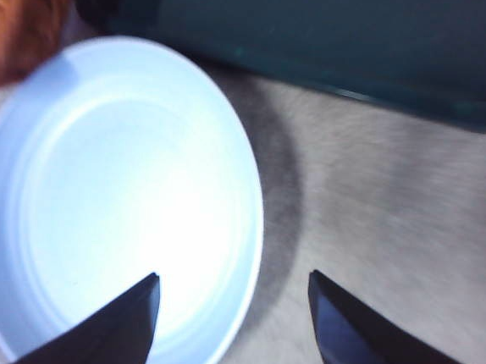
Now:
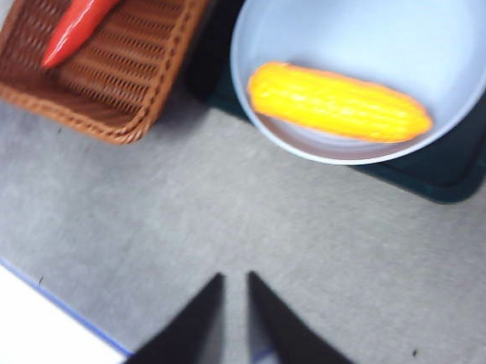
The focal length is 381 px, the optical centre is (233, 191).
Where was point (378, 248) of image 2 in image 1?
[381, 223]
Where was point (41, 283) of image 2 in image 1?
out of view
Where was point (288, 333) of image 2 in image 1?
on the gripper
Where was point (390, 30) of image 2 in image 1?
out of view
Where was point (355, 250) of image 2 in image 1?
[343, 230]
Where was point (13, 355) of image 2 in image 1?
out of view
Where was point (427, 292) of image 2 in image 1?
[475, 294]
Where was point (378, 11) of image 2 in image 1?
out of view
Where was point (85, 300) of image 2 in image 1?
out of view
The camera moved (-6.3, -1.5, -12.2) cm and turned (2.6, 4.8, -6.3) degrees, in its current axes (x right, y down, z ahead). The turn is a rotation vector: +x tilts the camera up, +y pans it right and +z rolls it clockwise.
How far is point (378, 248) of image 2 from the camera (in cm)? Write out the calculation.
In image 1: (381, 223)
Lens distortion: small
With the camera's turn undone = (381, 223) rotated by (-2.6, -4.8, 6.3) degrees = (341, 253)
Parallax in x = 341 - 378 = -37 px
Pixels from centre = 341 - 233 = 108 px
Depth = (focal length · move right - pixels from centre · move ahead) / parallax = (381 · (-6.3) - 108 · (-12.2)) / (-37) = (-2400.3 - (-1317.6)) / (-37) = -1082.7 / (-37) = 29.3 cm
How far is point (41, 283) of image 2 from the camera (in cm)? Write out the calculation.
In image 1: out of view, so can't triangulate
Estimated depth ≈ 38.6 cm
